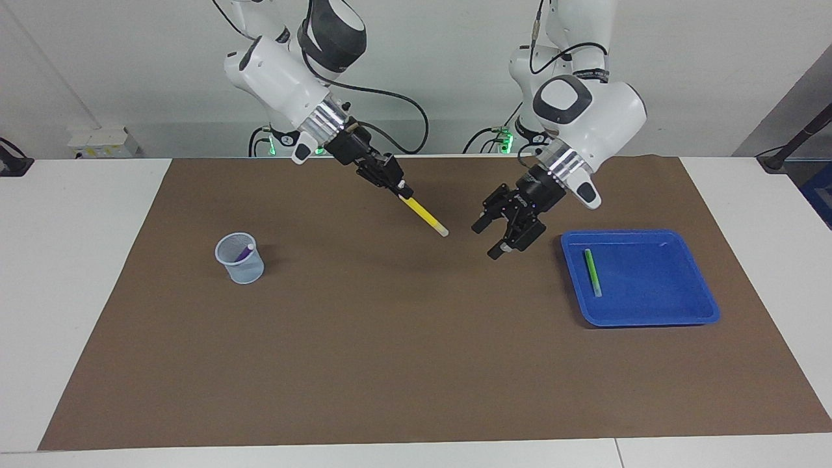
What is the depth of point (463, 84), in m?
1.77
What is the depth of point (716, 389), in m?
0.85
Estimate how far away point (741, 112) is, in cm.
196.0
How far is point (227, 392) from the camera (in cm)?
83.4
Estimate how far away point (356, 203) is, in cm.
113.5
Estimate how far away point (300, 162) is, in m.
0.70
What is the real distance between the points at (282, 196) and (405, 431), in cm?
70.7
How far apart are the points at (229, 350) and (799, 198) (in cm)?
162.8
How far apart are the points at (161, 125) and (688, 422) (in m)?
2.22
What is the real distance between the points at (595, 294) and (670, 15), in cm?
128.4
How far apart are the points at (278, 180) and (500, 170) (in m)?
0.67
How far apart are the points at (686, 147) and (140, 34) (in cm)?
259.0
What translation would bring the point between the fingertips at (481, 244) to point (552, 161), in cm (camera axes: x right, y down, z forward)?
10.1, -13.6, -8.5
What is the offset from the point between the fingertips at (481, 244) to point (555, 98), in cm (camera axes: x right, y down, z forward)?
11.2, -24.5, -6.6
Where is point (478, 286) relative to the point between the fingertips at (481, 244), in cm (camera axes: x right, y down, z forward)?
3.2, 11.3, 25.4
